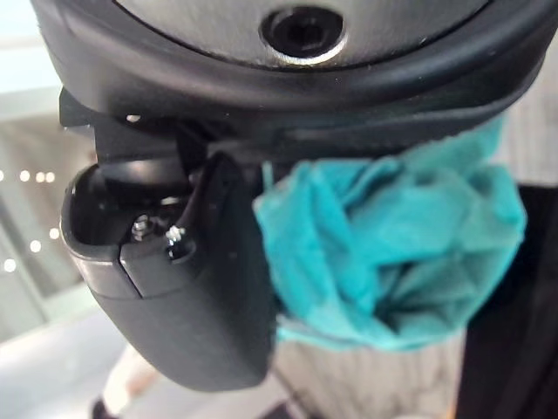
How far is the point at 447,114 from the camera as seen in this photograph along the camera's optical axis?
6.1 centimetres

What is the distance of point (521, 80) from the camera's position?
2.13 inches

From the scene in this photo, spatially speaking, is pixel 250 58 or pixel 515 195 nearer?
pixel 250 58

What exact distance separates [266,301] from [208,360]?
22 mm

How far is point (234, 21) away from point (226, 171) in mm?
31

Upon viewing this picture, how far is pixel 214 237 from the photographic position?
0.183ft

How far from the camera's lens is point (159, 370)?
75 millimetres

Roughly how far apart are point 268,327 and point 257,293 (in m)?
0.016

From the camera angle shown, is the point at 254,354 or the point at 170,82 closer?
the point at 170,82

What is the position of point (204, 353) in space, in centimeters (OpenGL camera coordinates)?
(-2.1, -3.7, -6.9)

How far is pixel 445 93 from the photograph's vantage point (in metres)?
0.054

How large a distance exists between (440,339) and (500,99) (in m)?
0.078

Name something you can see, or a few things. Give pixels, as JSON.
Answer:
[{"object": "teal cloth", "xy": [392, 253]}]

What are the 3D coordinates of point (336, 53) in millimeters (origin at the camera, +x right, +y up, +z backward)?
(9, 27, -45)

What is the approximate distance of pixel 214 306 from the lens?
61 millimetres

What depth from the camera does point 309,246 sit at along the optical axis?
0.089 metres

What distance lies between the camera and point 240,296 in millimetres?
67

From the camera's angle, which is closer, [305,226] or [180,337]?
[180,337]
